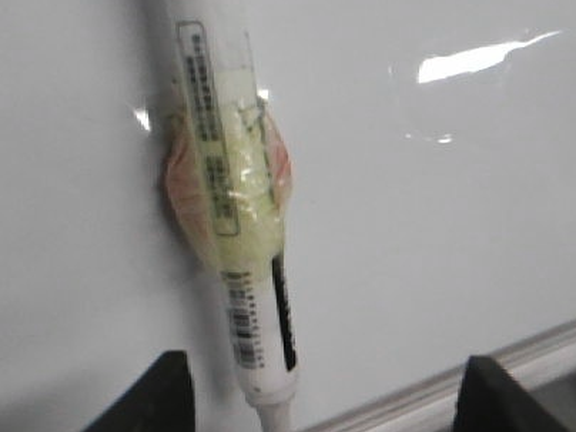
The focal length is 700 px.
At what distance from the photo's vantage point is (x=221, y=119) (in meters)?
0.152

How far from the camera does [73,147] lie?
15.9 centimetres

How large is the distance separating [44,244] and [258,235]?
0.157 feet

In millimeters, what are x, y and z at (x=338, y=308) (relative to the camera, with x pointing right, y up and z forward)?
(15, -27, 201)

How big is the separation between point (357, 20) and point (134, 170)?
0.066m

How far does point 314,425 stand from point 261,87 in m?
0.099

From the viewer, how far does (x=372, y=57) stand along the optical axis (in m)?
0.181

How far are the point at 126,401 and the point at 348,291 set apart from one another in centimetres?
11.3

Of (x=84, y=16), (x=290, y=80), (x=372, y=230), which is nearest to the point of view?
(x=84, y=16)

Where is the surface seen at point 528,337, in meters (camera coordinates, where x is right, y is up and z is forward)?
(0.080, -0.041, 0.232)

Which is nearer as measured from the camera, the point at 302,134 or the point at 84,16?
the point at 84,16

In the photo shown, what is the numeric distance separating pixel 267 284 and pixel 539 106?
10.7 cm

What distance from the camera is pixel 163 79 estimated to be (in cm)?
16.5

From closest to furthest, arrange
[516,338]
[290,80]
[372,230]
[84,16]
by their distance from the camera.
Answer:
[84,16], [290,80], [372,230], [516,338]

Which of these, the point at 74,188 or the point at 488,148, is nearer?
the point at 74,188

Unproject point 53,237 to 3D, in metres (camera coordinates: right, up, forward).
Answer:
(-0.053, -0.005, 0.163)

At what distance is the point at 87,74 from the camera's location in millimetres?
156

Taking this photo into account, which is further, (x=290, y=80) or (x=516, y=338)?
(x=516, y=338)

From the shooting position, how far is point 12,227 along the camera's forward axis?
0.521 feet

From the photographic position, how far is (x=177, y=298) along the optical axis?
182mm

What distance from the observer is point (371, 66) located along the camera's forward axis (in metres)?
0.182

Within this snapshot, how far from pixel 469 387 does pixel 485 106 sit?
0.117m

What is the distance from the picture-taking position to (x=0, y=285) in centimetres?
16.2
